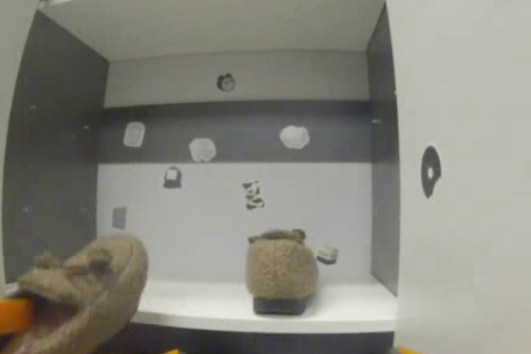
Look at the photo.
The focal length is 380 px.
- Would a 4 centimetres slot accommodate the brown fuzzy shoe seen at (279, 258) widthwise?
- no
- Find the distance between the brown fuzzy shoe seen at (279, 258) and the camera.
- 38.6 centimetres
